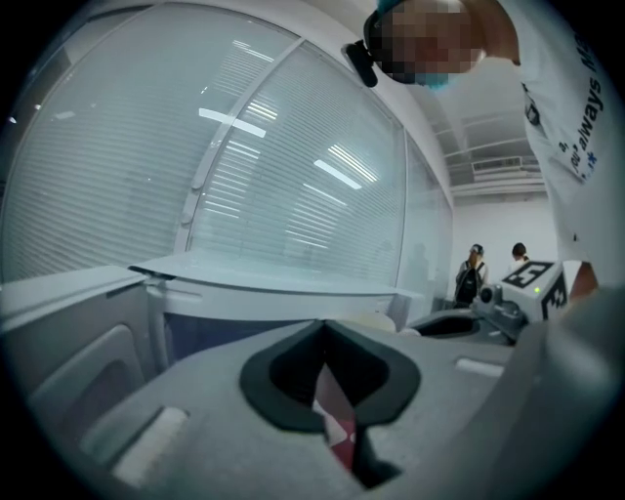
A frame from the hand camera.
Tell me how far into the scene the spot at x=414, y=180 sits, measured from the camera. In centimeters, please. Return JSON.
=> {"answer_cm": 121.3}
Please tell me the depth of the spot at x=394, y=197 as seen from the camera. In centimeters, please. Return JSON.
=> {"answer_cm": 99.7}
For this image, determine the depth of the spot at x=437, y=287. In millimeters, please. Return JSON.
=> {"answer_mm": 1754}
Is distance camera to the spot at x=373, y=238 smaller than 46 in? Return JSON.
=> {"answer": true}
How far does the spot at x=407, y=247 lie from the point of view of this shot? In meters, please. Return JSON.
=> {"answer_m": 1.128}
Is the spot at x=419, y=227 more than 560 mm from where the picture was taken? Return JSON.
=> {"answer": true}
